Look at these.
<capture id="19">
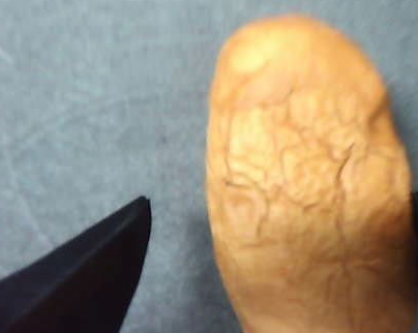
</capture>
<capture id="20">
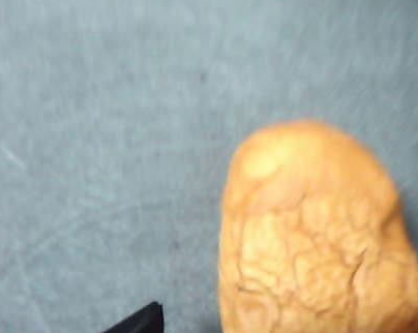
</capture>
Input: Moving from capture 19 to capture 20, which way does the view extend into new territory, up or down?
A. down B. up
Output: B. up
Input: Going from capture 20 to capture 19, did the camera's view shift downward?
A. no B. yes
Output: B. yes
